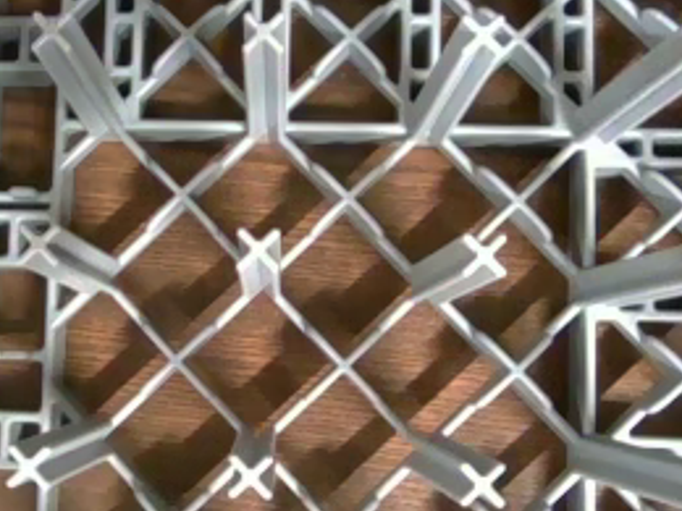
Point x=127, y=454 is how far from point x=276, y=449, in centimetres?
5.1 centimetres.

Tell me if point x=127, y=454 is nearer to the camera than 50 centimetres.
Yes.

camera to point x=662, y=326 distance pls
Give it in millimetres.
294 millimetres.

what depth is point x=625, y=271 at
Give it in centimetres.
25.2 centimetres.

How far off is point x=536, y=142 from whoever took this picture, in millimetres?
294 millimetres.

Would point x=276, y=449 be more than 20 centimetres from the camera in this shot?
Yes.

